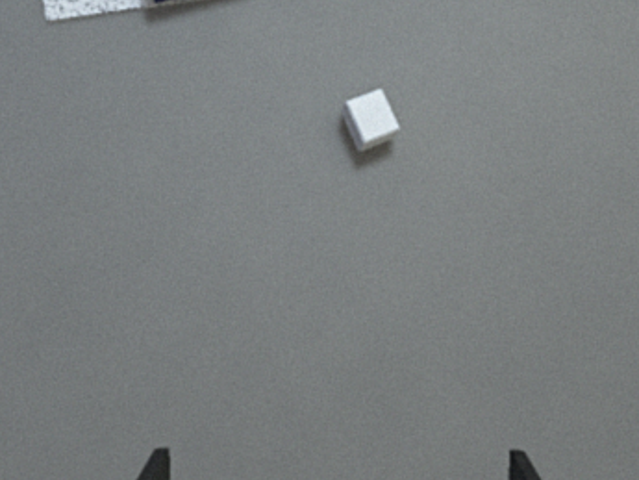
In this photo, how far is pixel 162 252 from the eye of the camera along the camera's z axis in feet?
1.209

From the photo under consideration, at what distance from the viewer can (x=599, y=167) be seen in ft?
1.319

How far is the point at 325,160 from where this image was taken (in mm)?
384

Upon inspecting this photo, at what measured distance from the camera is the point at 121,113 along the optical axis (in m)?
0.375

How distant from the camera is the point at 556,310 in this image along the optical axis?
0.388 meters

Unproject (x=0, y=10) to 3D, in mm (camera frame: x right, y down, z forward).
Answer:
(-213, -154, 375)

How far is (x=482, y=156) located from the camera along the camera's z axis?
0.395m

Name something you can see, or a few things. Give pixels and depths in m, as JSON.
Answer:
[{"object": "block", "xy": [369, 119], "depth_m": 0.366}]

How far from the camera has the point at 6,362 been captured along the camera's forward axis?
0.354 m

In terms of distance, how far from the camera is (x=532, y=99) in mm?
403

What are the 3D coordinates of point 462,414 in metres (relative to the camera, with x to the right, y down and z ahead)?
(0.090, 0.106, 0.376)
